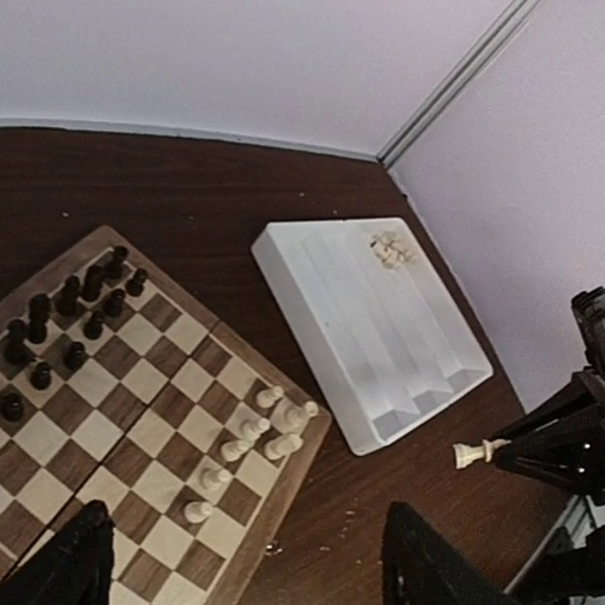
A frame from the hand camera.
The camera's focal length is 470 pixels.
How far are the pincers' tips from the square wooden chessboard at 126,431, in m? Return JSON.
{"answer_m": 0.260}

